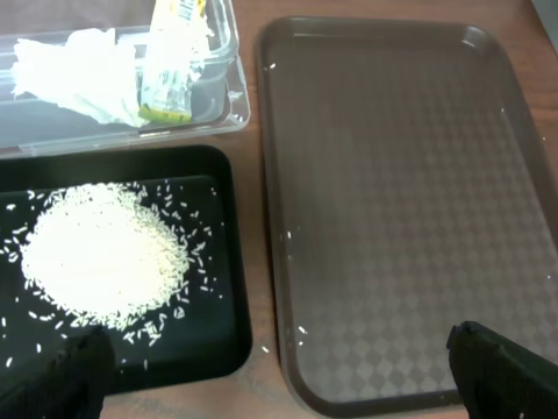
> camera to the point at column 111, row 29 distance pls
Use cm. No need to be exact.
The depth is 39 centimeters.
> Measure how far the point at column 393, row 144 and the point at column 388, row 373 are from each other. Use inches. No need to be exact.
9 inches
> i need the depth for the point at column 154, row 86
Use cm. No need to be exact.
34 centimeters from the camera.
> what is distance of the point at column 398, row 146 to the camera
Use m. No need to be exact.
Roughly 0.40 meters.
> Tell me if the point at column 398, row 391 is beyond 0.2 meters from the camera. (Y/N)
Y
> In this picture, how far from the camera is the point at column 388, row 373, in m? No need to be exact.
0.31 meters.
